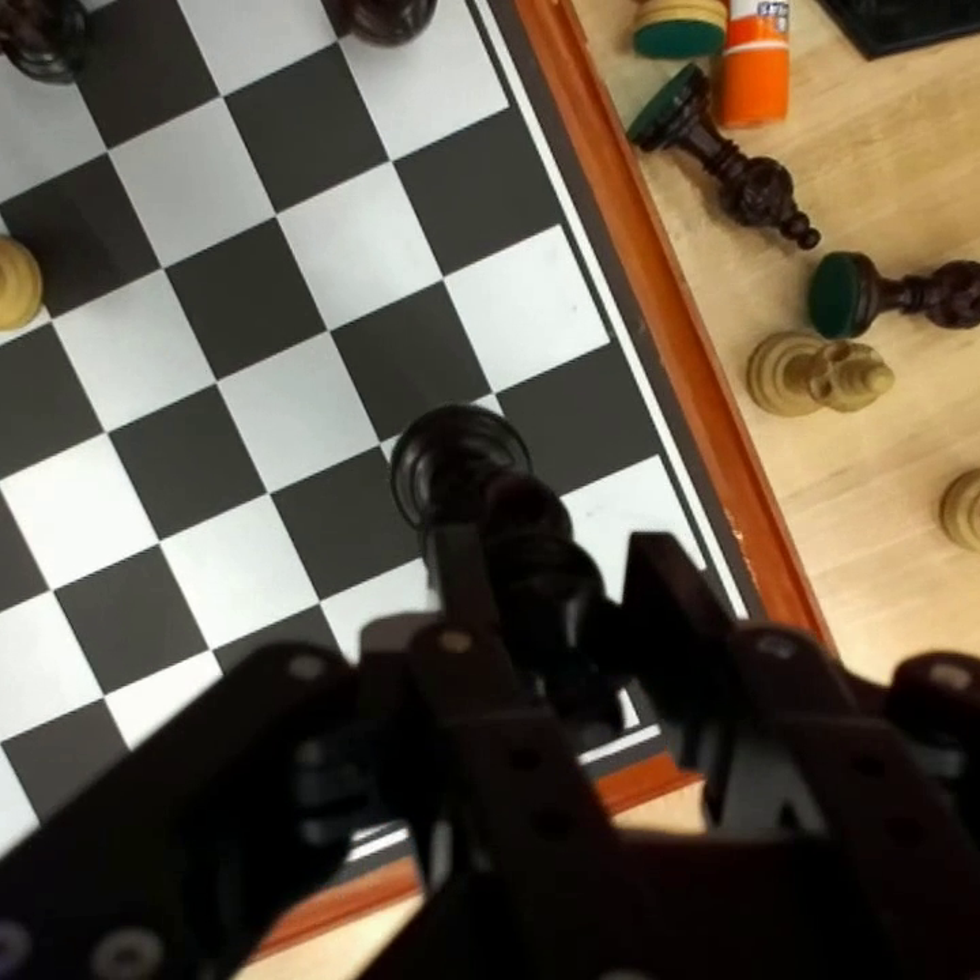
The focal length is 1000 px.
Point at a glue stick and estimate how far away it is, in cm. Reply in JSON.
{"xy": [758, 59], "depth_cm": 30.3}
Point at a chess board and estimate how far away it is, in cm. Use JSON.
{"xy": [293, 199], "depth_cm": 31.1}
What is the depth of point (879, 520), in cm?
33.7
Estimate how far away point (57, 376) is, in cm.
32.0
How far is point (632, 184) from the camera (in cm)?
31.4
